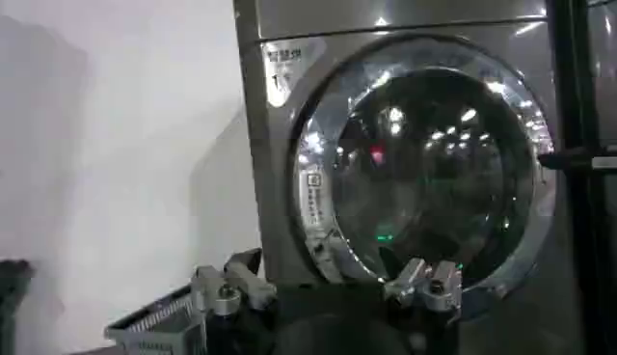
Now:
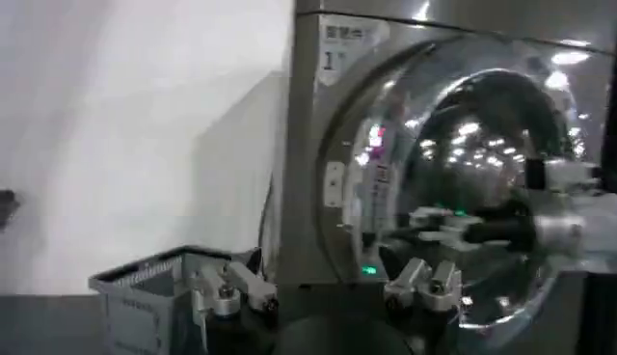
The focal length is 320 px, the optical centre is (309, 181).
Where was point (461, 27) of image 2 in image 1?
[392, 27]
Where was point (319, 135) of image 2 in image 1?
[281, 152]
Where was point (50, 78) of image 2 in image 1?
[45, 148]
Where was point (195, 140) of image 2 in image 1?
[187, 179]
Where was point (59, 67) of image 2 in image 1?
[51, 136]
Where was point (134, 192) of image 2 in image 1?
[139, 239]
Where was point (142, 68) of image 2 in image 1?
[126, 122]
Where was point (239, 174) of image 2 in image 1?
[235, 202]
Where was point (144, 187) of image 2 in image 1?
[147, 233]
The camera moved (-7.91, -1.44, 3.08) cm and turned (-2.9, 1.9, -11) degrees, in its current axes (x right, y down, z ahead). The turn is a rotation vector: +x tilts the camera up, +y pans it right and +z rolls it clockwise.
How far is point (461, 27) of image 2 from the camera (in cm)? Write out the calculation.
Match in image 1: (392, 27)
Lens distortion: small
With the camera's turn undone = (392, 27) rotated by (2.9, -1.9, 11) degrees = (412, 26)
Disparity in x = 412 − 461 = -49 px
Pixels from centre = 412 − 309 = 103 px
Depth = (focal length × move right − pixels from centre × move ahead) ÷ disparity = (320 × (-7.91) − 103 × 3.08) ÷ (-49) = (-2531.2 − 317.24) ÷ (-49) = -2848.44 ÷ (-49) = 58.1 cm
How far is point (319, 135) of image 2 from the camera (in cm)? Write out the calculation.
Match in image 1: (281, 152)
Lens distortion: small
With the camera's turn undone = (281, 152) rotated by (2.9, -1.9, 11) degrees = (278, 130)
Disparity in x = 278 − 319 = -41 px
Pixels from centre = 278 − 309 = -31 px
Depth = (focal length × move right − pixels from centre × move ahead) ÷ disparity = (320 × (-7.91) − (-31) × 3.08) ÷ (-41) = (-2531.2 − (-95.48)) ÷ (-41) = -2435.72 ÷ (-41) = 59.4 cm
